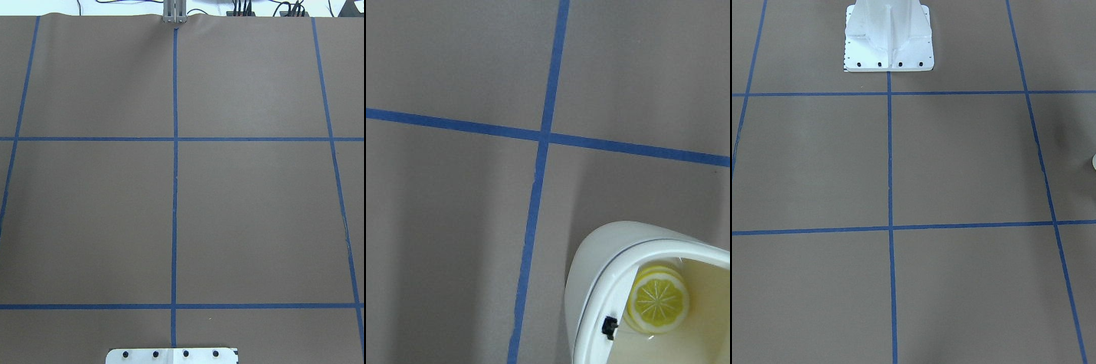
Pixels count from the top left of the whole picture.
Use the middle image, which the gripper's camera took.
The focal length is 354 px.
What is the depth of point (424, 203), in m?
0.359
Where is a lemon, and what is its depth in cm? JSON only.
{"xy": [660, 296], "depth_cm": 34.0}
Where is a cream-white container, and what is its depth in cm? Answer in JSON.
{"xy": [612, 254], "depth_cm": 23.6}
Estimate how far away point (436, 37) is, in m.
0.352
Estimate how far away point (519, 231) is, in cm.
35.7
